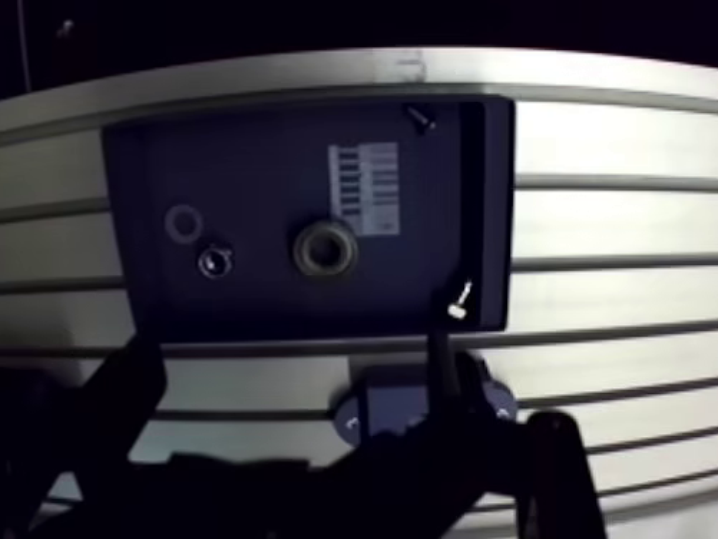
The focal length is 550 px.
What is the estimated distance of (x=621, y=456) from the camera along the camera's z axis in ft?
1.207

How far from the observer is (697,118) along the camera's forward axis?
274mm

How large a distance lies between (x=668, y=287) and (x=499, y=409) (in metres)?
0.137

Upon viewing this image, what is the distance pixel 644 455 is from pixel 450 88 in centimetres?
31.0

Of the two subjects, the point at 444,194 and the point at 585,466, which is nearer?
the point at 585,466

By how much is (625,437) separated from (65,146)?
0.428 meters

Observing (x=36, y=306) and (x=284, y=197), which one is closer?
(x=284, y=197)

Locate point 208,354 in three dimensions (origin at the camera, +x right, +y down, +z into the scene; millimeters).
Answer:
(-96, 54, 340)

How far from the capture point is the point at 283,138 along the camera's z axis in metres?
0.281

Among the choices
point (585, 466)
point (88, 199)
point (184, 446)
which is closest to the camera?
point (585, 466)

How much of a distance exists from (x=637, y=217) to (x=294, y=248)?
202 mm

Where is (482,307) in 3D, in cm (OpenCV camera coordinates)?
(6.6, 2.0, 29.0)

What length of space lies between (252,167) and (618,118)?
0.671 feet

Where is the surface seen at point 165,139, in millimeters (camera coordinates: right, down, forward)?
(-106, -71, 282)

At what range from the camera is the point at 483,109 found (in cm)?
25.5

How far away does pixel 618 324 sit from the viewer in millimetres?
325

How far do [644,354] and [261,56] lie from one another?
304 mm

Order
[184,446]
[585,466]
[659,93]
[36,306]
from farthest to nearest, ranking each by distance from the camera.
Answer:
[184,446] → [36,306] → [659,93] → [585,466]

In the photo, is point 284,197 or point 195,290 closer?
point 284,197

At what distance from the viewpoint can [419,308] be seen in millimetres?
314

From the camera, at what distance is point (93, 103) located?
10.99 inches

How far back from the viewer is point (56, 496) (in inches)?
15.46

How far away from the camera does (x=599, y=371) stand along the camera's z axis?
33.8 centimetres
